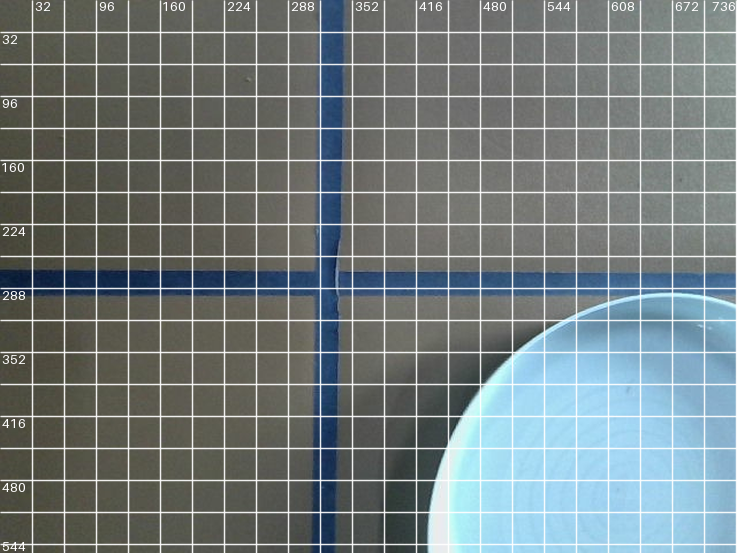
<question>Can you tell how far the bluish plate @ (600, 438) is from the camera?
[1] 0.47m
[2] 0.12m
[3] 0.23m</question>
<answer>3</answer>
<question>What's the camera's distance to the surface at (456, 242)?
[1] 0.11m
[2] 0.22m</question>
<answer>2</answer>
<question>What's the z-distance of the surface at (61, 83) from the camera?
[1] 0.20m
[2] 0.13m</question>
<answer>1</answer>
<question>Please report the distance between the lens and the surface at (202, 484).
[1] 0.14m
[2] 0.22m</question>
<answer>2</answer>
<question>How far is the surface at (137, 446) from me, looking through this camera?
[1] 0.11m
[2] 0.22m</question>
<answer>2</answer>
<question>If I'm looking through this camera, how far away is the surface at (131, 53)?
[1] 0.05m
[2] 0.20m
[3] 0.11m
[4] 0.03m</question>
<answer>2</answer>
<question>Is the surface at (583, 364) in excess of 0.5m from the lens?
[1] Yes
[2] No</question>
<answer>2</answer>
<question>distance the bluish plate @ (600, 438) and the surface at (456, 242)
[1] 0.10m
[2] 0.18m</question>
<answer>1</answer>
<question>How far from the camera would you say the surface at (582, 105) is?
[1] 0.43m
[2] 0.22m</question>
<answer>2</answer>
